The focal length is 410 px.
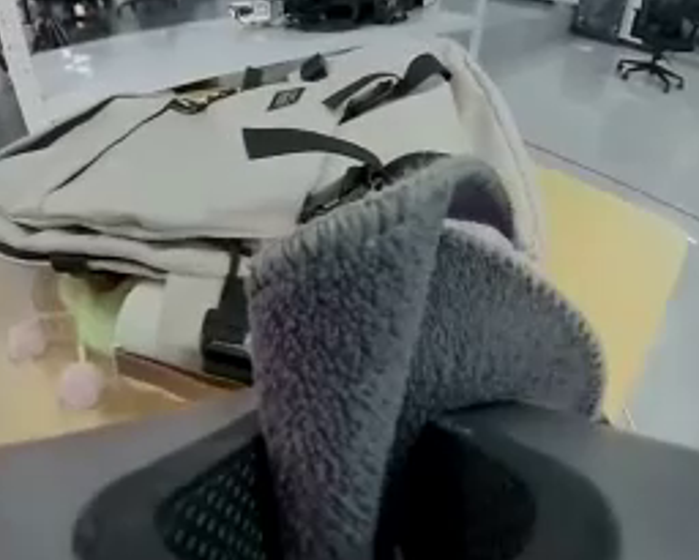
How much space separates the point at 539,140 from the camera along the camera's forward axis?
211.3 centimetres

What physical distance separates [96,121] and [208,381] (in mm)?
357

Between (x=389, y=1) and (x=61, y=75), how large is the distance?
136.3 centimetres

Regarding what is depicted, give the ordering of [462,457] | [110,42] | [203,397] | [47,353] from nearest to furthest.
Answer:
[462,457] < [203,397] < [47,353] < [110,42]

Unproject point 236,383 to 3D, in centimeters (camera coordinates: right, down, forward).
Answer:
(-5.1, 4.9, 19.0)

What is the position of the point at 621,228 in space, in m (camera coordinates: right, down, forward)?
(0.264, -0.040, 0.357)

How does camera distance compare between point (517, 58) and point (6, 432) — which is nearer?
point (6, 432)

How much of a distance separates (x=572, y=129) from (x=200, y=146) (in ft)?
8.42

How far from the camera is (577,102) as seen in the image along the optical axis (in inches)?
100.14

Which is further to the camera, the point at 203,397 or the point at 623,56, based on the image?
the point at 623,56

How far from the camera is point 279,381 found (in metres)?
0.07

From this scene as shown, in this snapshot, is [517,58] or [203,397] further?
[517,58]

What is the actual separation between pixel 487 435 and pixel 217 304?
0.510 ft

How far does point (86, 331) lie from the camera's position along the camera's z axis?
0.864 feet

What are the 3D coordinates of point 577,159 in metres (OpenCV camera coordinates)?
(1.228, -0.598, 1.970)

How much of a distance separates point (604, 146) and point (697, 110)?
4.878 ft

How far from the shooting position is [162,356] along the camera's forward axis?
20.1cm

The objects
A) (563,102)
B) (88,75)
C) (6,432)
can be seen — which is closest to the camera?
(6,432)

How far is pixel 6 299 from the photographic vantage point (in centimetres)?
30.7

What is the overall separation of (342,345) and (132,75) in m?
1.15

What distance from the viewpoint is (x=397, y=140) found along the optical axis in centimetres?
26.0

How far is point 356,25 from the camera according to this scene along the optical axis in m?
1.33

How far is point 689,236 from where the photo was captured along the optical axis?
60.17 inches
